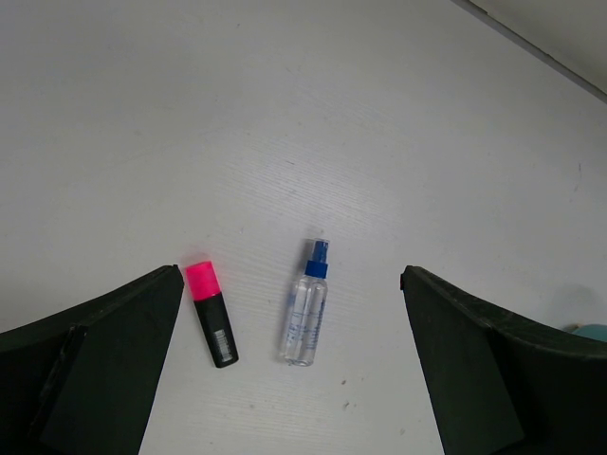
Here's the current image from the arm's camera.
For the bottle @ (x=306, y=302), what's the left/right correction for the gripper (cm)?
Right: 0.7cm
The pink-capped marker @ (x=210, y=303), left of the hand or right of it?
Left
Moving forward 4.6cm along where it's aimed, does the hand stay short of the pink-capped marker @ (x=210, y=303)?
Yes
